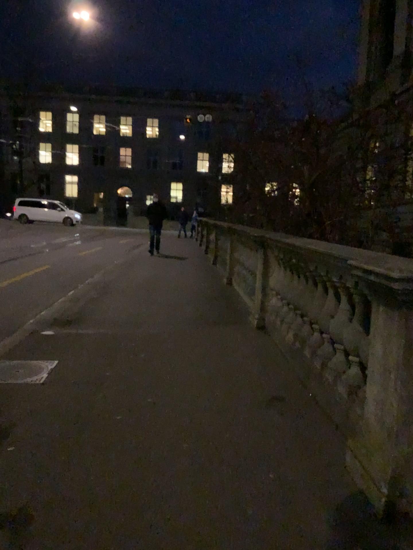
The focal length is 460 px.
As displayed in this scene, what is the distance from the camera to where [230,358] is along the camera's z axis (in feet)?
13.3

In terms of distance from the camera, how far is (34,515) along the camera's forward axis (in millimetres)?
1956

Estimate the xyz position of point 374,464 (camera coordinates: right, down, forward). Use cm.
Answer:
(74, 85, 202)

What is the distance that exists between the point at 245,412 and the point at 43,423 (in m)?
1.25

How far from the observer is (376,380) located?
6.91 ft

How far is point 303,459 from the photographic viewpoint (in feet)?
7.88

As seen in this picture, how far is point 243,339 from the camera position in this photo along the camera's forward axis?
182 inches

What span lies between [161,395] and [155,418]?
0.37m

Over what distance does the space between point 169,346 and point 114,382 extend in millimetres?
997

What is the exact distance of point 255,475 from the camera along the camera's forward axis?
7.48ft

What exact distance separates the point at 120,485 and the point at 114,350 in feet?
6.96

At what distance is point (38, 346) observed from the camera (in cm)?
429

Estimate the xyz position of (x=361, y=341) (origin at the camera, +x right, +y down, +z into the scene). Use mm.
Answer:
(929, 434, 2754)

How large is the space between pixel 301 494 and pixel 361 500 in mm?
263

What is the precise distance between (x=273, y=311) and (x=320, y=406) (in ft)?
6.01

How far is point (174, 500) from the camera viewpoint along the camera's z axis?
2.07 metres

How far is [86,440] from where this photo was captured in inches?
102

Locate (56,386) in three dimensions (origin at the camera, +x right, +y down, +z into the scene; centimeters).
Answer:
(-109, 86, 336)
